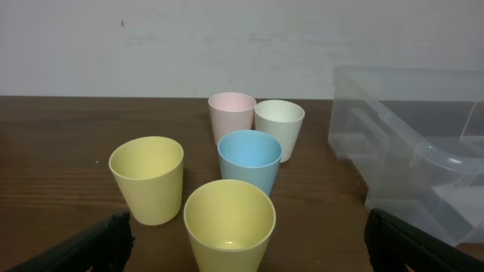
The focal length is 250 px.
### If a robot asked for the item further right, in the camera's view, chose wrongly, which did it take, the blue cup near (249, 147) or the yellow cup near (147, 159)?
The yellow cup

### For a person facing the camera, which one is on their right, the blue cup near (249, 147) or the yellow cup near (147, 159)?
The yellow cup

### Would cropping away the left half of this picture keep the container near (426, 191) in view?
Yes

